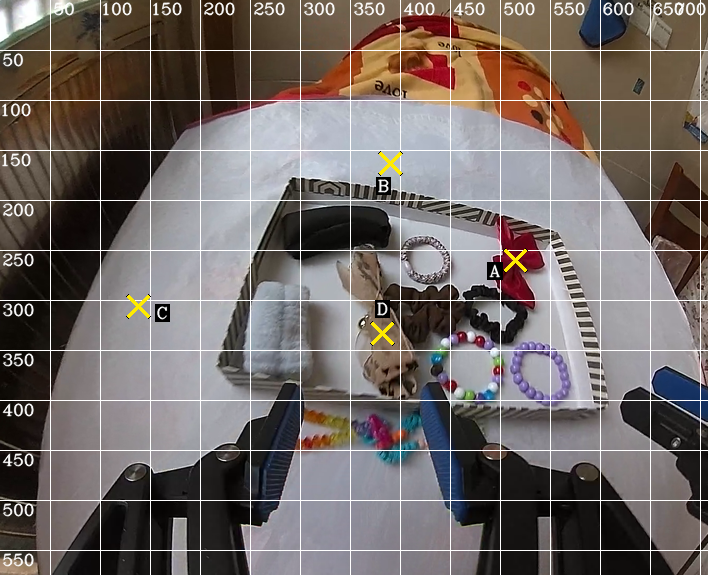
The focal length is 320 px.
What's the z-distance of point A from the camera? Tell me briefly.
Somewhere near 319 mm.
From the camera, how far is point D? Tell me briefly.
Point D sits about 234 mm away.
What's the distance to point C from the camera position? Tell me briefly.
Estimated at 262 mm.
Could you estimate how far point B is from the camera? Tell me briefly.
Maybe 383 mm.
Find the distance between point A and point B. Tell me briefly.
~191 mm
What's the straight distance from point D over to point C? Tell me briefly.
About 230 mm.
